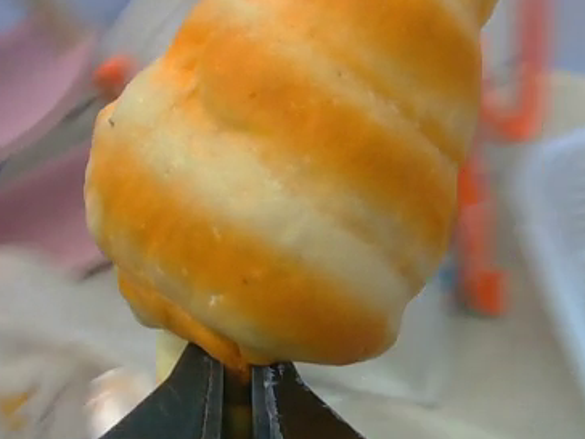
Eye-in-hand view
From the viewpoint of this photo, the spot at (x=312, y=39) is 107 millimetres away.
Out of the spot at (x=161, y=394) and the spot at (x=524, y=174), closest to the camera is the spot at (x=161, y=394).
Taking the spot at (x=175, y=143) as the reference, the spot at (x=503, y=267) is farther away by 417 millimetres.
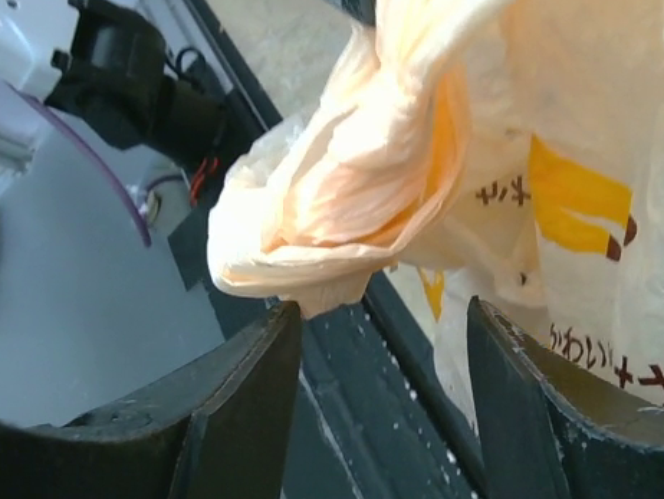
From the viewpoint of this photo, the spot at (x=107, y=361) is 522 millimetres away.
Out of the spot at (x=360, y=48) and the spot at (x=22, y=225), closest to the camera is the spot at (x=360, y=48).
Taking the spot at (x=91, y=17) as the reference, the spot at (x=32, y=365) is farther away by 198 millimetres.
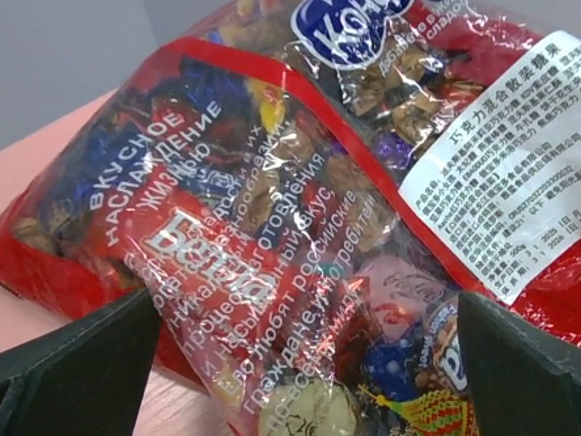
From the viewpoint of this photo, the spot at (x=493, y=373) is 109 millimetres away.
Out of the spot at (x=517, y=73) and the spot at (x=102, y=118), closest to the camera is the spot at (x=517, y=73).
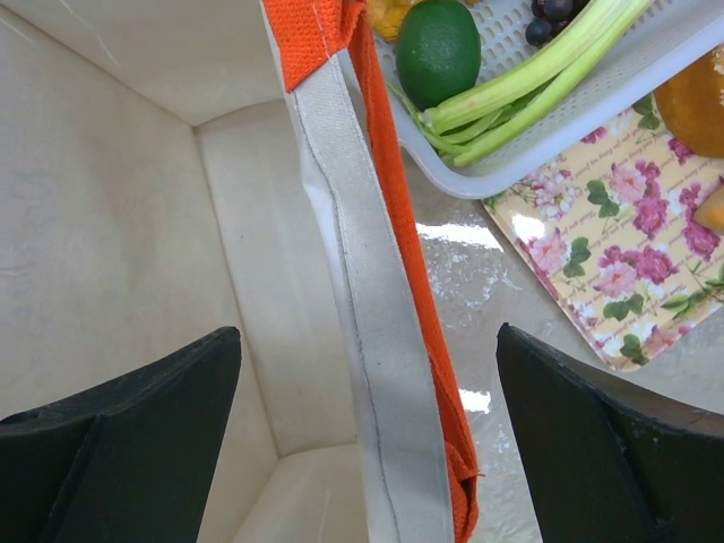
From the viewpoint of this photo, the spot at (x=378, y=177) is 155 millimetres away.
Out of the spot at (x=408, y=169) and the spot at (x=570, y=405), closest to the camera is the spot at (x=570, y=405).
